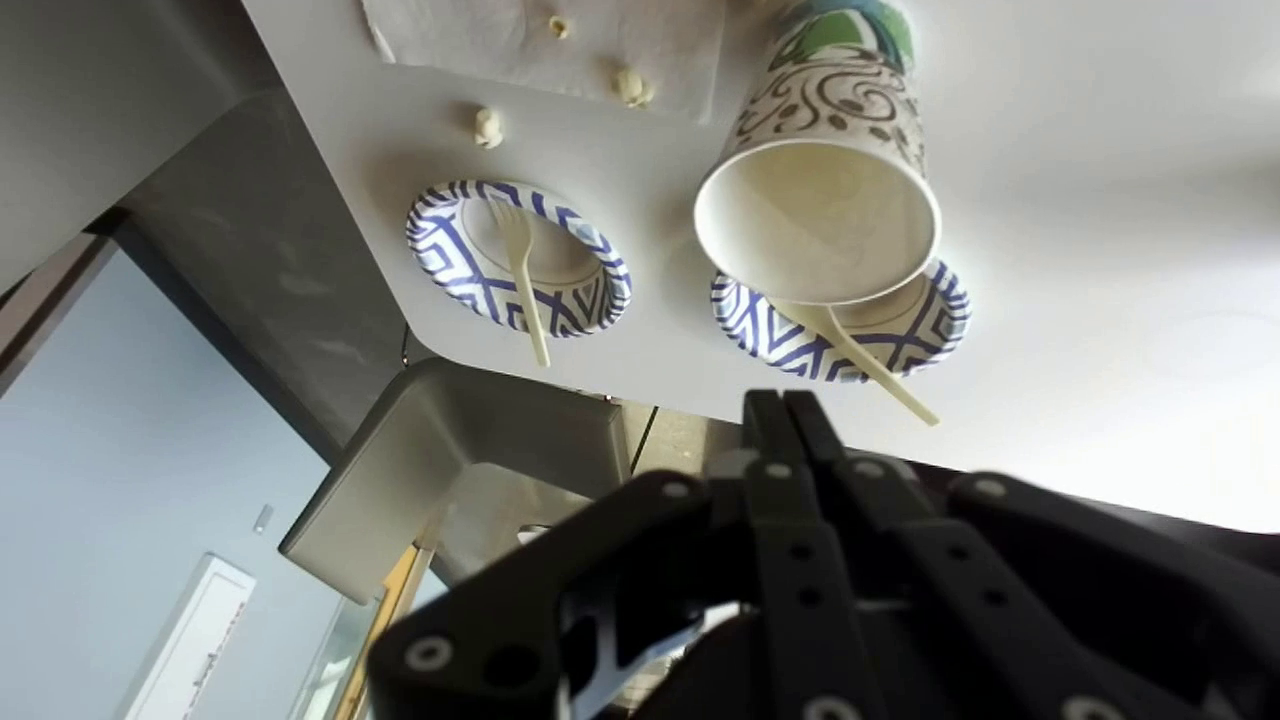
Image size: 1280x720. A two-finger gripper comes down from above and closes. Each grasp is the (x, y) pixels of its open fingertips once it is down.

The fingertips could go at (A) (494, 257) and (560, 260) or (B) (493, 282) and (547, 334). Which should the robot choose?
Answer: A

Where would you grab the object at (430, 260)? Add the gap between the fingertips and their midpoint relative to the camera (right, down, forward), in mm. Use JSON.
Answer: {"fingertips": [[496, 258], [563, 242]], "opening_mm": 60, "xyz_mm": [-79, -76, 498]}

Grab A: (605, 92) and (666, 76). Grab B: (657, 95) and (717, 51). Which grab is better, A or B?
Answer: A

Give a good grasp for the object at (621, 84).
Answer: [[610, 99], [661, 70]]

